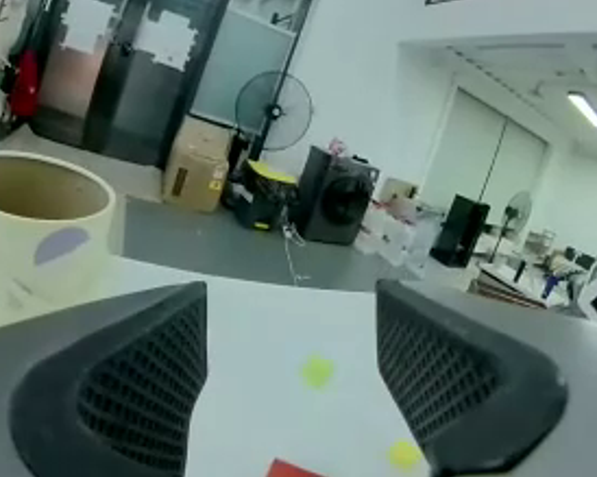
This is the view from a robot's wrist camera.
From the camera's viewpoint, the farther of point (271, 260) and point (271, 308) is point (271, 260).
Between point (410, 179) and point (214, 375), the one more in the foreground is point (214, 375).
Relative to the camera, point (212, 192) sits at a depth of 281 centimetres.
